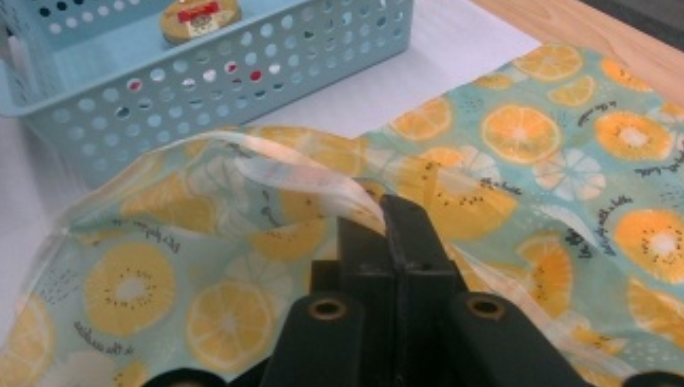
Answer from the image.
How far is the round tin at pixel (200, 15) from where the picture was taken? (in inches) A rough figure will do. The round tin at pixel (200, 15) sits about 16 inches away.
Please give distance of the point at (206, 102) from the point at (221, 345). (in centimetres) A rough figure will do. Roughly 17 centimetres.
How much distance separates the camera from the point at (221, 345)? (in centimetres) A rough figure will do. Its depth is about 22 centimetres.
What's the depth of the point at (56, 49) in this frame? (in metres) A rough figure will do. 0.42 metres.
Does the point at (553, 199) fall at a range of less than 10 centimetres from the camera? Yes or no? No.
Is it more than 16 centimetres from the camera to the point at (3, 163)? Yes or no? Yes.
